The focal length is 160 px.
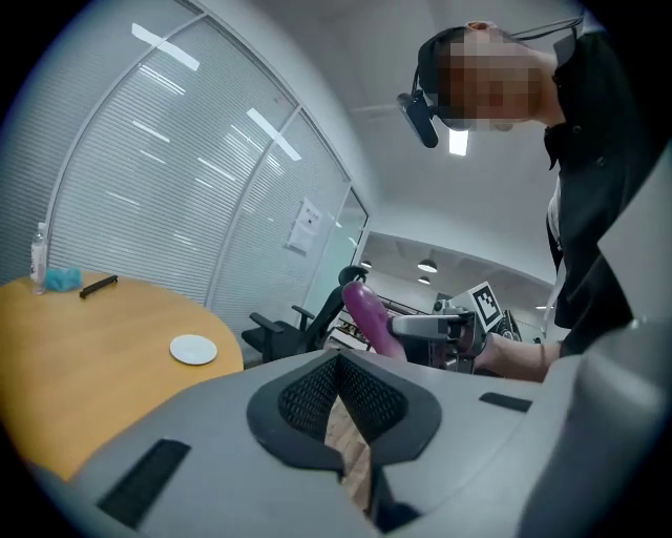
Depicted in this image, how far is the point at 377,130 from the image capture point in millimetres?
1882

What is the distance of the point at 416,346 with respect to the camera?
21.1 cm

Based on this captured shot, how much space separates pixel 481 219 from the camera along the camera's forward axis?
7.858ft

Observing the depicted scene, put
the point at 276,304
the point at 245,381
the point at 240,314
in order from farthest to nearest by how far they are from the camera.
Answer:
the point at 276,304 > the point at 240,314 > the point at 245,381

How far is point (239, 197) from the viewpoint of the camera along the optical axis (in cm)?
94.4

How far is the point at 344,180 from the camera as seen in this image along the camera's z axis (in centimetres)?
187.7

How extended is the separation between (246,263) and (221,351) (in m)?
0.809

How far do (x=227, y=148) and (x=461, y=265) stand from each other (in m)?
4.455

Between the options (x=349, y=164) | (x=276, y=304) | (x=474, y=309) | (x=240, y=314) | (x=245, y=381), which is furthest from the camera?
(x=349, y=164)

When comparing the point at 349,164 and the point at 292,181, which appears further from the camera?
the point at 349,164

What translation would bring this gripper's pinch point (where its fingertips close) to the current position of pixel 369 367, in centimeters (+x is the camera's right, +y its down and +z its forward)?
(1.1, 0.4, -2.6)

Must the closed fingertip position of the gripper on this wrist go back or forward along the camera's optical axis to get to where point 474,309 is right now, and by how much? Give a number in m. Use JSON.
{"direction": "forward", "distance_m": 0.076}

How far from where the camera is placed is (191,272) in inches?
31.78

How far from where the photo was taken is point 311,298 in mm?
2033

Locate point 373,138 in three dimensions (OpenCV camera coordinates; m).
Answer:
(0.577, -2.051, 2.020)

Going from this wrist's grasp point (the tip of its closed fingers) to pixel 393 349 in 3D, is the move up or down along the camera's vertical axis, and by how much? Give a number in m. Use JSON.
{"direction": "down", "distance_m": 0.051}

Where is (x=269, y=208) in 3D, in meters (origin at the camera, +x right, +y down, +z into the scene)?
(-0.533, -0.489, 1.165)

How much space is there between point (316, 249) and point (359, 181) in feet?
4.250

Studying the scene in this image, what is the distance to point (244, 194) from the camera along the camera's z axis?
96.0 centimetres

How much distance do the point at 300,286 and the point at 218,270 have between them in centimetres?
92.1

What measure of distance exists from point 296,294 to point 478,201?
11.592 ft

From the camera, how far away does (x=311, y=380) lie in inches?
3.10

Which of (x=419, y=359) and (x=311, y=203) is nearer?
(x=419, y=359)

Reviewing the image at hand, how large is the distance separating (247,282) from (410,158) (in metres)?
2.881

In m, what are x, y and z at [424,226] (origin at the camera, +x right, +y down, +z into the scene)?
(1.684, -0.826, 2.736)

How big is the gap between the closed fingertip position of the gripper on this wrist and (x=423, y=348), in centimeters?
17.3
